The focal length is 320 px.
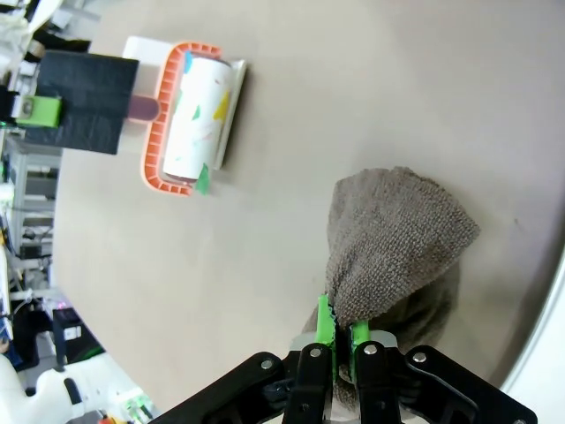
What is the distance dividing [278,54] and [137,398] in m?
0.675

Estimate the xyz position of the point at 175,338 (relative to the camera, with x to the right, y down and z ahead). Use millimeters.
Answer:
(-119, 135, 344)

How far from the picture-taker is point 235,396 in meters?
0.082

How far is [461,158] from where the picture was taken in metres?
0.186

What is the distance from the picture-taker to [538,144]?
15.6cm

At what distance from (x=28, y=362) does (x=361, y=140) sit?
2.800 metres

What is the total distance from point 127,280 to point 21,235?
159.0 cm

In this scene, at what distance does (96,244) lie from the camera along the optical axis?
17.64 inches

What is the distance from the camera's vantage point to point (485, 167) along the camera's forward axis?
0.583 ft

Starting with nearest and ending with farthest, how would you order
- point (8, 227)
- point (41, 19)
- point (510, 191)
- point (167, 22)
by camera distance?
point (510, 191)
point (167, 22)
point (41, 19)
point (8, 227)

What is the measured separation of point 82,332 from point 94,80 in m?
1.784

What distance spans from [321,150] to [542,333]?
21.2 cm

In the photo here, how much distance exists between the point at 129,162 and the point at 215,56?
0.691 feet

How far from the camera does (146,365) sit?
0.384 metres

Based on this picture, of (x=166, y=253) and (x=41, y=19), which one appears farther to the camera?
(x=41, y=19)

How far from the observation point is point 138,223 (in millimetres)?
378

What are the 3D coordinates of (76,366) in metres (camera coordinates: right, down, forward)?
(-0.416, 0.298, 0.528)

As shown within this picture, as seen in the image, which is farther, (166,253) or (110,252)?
(110,252)

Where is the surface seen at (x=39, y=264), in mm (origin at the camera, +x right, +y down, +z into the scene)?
(-1448, 260, 1573)

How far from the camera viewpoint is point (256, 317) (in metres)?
0.279

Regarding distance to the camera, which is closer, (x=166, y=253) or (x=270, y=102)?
(x=270, y=102)

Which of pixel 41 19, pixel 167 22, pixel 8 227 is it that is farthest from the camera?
pixel 8 227

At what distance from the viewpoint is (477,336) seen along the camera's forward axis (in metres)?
0.179
